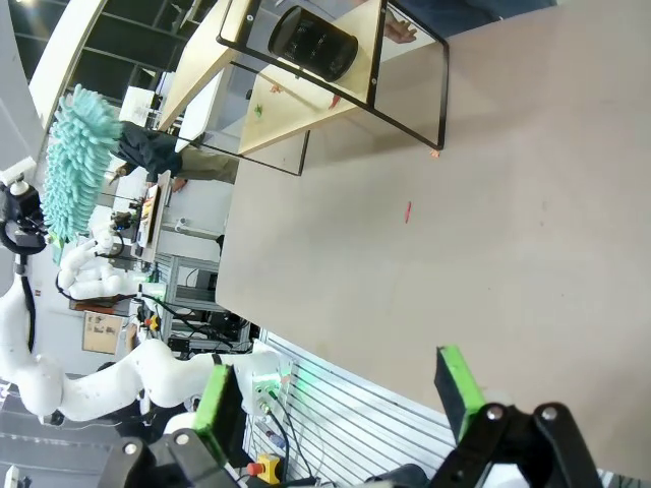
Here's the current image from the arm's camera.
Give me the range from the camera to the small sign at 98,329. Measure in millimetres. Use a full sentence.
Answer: From the viewpoint of this photo, the small sign at 98,329 is 2673 mm away.
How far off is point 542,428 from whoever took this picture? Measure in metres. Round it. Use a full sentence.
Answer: The distance between the lens and point 542,428 is 0.08 m.
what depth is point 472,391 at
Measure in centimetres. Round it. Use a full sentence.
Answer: Point 472,391 lies at roughly 10 cm from the camera.
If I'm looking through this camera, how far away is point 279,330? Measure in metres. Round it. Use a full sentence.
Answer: Point 279,330 lies at roughly 0.80 m from the camera.
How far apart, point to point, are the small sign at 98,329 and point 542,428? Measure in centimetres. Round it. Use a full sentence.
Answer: The small sign at 98,329 and point 542,428 sit about 335 cm from each other.
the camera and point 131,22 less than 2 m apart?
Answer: No
